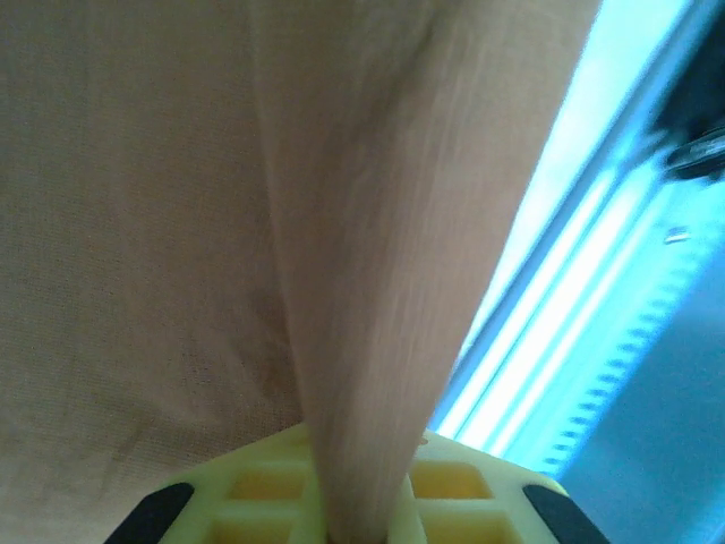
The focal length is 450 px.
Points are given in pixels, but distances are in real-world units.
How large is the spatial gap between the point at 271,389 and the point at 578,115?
166 millimetres

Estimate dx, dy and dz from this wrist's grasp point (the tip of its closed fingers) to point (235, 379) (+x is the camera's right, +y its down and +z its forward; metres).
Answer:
(-0.034, -0.006, 0.029)

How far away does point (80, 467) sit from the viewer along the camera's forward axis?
0.12 meters

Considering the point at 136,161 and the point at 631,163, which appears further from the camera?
the point at 631,163

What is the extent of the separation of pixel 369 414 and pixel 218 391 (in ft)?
0.22

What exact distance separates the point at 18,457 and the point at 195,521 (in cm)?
8.6

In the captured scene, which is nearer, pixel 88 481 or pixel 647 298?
pixel 88 481

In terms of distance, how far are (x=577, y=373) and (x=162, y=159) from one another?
0.802ft

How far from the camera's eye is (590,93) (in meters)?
0.18

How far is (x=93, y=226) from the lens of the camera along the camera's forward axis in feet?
0.37

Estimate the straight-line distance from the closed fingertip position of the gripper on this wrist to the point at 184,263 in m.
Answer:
0.06

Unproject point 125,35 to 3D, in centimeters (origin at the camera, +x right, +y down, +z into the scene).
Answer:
(-5.6, -5.8, 10.7)

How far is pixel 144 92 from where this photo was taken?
110 mm

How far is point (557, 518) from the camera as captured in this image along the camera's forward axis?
0.184 feet

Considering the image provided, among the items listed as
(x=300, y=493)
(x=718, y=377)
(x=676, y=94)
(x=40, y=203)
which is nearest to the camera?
(x=300, y=493)

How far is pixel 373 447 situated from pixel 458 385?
0.16m

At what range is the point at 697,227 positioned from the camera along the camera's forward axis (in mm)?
256

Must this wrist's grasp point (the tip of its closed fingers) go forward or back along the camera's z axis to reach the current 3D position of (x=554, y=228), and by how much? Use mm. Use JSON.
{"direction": "forward", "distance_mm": 111}

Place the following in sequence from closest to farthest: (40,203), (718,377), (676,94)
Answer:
(40,203) < (676,94) < (718,377)

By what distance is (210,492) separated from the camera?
62mm

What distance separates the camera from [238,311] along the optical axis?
122 millimetres

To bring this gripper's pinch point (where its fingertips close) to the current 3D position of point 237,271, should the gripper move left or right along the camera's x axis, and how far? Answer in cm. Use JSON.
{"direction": "left", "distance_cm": 3.3}

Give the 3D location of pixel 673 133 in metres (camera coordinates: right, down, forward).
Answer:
(0.155, -0.070, 0.215)

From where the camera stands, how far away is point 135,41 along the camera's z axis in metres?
0.11

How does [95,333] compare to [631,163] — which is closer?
[95,333]

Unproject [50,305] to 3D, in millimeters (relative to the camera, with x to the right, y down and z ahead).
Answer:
(-76, 7, 111)

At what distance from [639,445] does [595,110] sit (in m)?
0.27
